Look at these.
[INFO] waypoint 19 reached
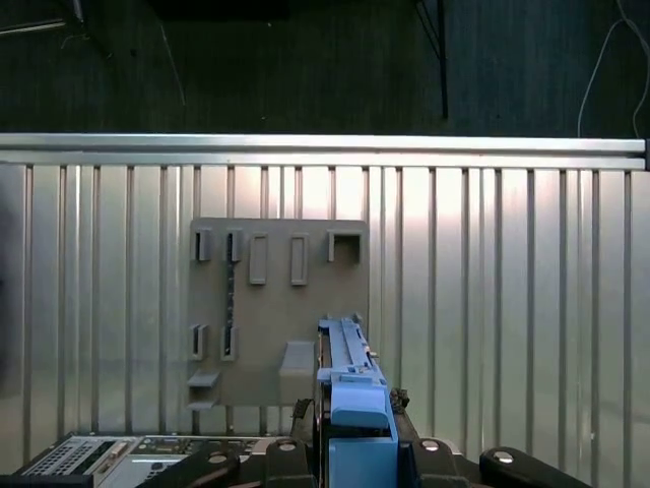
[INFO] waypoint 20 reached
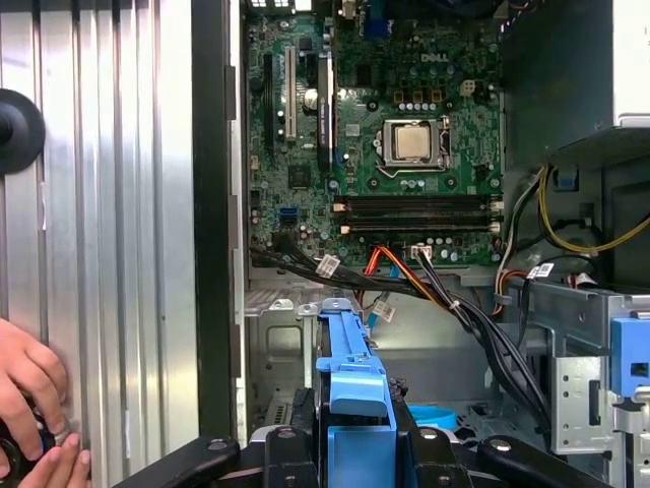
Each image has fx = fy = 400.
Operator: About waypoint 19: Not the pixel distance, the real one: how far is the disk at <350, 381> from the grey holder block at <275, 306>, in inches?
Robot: 12.8 inches.
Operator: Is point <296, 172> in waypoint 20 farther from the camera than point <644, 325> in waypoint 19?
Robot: Nope.
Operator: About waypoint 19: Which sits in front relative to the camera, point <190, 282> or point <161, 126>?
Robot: Point <190, 282>.
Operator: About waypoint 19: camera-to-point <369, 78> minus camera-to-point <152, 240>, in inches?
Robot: 32.3 inches.
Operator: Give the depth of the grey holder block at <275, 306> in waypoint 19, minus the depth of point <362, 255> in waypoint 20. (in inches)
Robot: 3.0 inches.
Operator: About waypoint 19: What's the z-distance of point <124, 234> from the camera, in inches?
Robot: 18.4 inches.
